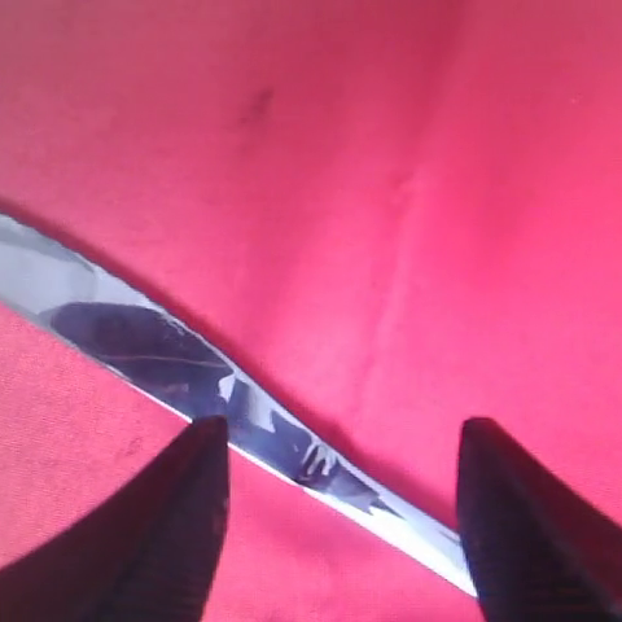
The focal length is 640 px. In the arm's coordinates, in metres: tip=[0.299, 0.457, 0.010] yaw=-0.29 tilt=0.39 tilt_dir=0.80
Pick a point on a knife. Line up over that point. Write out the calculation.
Knife: pixel (53, 285)
Going straight down, the gripper lands at: (323, 431)
Gap right in the image ~ -0.058 m
Gap up in the image ~ 0.033 m
Image right, in the arm's axes = (cos(yaw), sin(yaw)) = (cos(-0.29), sin(-0.29)) = (0.958, -0.286)
Image up, in the arm's axes = (-sin(yaw), cos(yaw)) = (0.286, 0.958)
Move = gap right * image right + gap up * image up = -0.058 * (0.958, -0.286) + 0.033 * (0.286, 0.958) = (-0.046, 0.048) m
Target = tip + move = (0.299, 0.457) + (-0.046, 0.048) = (0.253, 0.505) m
Length of the move = sqrt((-0.046)**2 + 0.048**2) = 0.066 m
Lined up already (within 0.02 m)? 0.066 >= 0.02, so no
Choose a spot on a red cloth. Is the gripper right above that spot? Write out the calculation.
Red cloth: pixel (439, 213)
Going straight down, the gripper lands at: (323, 431)
Gap right in the image ~ 0.027 m
Gap up in the image ~ 0.052 m
Image right, in the arm's axes = (cos(yaw), sin(yaw)) = (cos(-0.29), sin(-0.29)) = (0.958, -0.286)
Image up, in the arm's axes = (-sin(yaw), cos(yaw)) = (0.286, 0.958)
Move = gap right * image right + gap up * image up = 0.027 * (0.958, -0.286) + 0.052 * (0.286, 0.958) = (0.041, 0.042) m
Target = tip + move = (0.299, 0.457) + (0.041, 0.042) = (0.340, 0.499) m
Length of the move = sqrt(0.041**2 + 0.042**2) = 0.059 m
Lined up (within 0.02 m)? 0.059 >= 0.02, so no
